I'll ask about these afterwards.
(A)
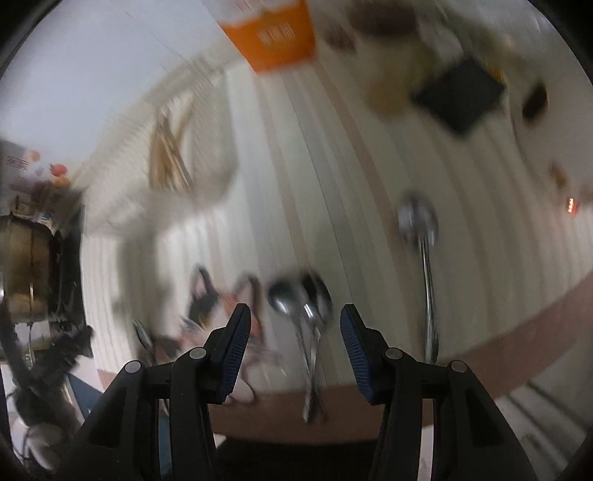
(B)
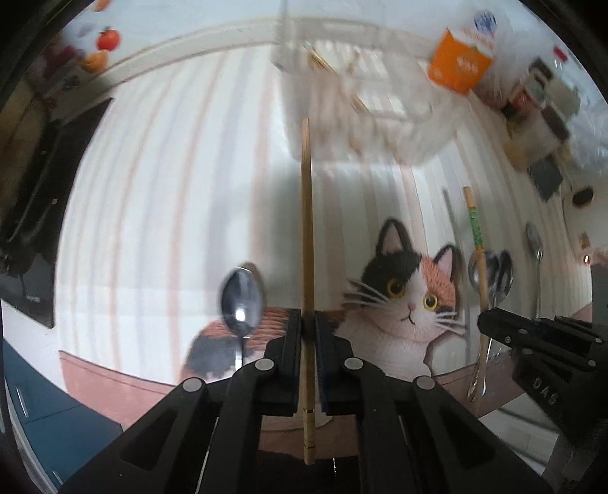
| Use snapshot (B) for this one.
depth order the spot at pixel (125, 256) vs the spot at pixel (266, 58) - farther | the spot at pixel (266, 58) |
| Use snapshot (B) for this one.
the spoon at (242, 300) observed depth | 20.9 centimetres |
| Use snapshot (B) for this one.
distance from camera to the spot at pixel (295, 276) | 21.4 centimetres |
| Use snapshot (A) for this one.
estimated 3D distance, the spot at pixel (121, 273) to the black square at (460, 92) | 53.3 centimetres |
